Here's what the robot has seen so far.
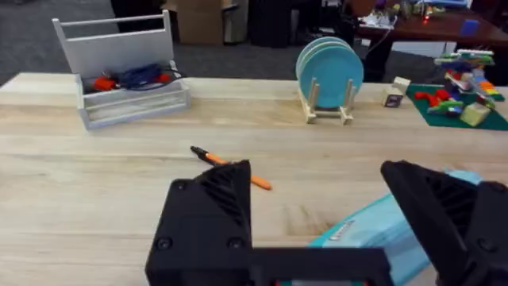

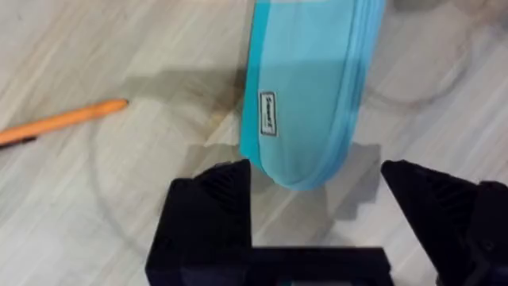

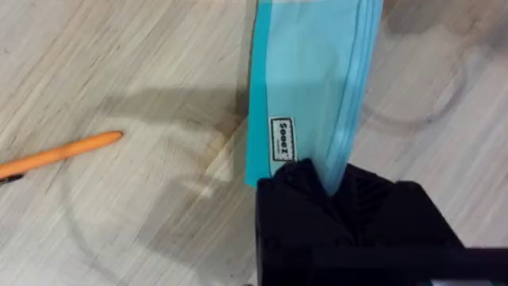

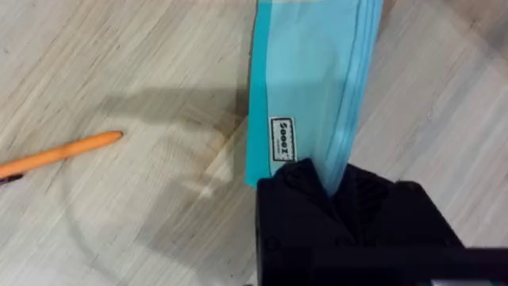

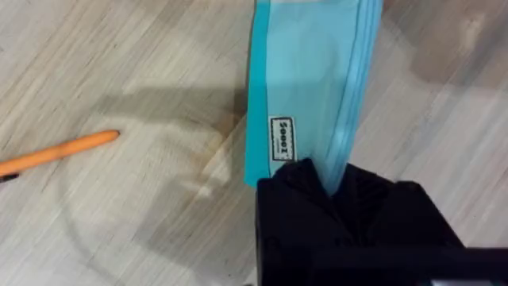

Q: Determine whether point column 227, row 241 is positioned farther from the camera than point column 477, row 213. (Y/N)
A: N
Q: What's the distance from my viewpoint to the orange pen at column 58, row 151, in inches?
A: Roughly 8.8 in
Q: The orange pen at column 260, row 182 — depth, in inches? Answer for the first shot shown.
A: Roughly 15.9 in
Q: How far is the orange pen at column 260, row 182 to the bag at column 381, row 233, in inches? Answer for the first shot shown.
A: Roughly 7.4 in
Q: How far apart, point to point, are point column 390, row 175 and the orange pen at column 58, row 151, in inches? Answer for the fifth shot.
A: Roughly 11.3 in
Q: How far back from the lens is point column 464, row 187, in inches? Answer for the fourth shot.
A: Roughly 11.4 in
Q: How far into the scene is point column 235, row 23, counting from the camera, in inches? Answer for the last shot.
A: Roughly 9.7 in
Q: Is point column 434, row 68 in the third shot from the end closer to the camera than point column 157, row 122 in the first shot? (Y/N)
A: Y
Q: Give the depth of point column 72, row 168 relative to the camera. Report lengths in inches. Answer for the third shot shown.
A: Roughly 9.2 in
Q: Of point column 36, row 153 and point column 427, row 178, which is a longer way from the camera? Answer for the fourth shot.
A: Point column 427, row 178
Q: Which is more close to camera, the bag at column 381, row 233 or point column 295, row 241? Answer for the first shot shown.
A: The bag at column 381, row 233
